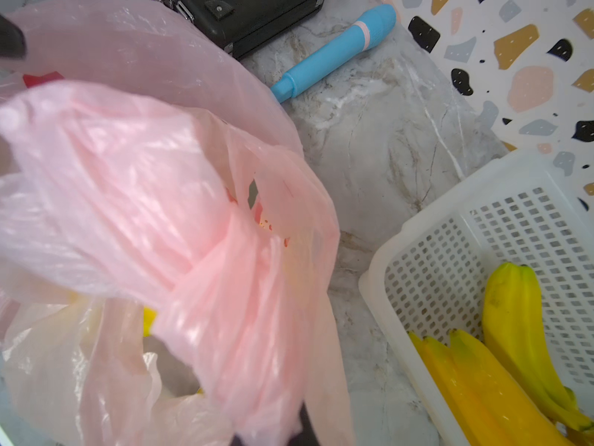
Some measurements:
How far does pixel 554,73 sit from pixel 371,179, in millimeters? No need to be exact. approximately 276 millimetres
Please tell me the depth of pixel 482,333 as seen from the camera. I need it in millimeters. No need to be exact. approximately 357 millimetres
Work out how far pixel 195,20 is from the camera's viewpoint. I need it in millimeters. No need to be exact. approximately 276 millimetres
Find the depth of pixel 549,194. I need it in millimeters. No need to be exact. approximately 308 millimetres
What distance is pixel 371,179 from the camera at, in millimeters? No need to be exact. approximately 363 millimetres
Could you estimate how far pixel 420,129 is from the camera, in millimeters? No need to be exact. approximately 402 millimetres
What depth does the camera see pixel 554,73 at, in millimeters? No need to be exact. approximately 370 millimetres
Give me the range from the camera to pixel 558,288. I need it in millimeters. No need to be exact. approximately 335 millimetres
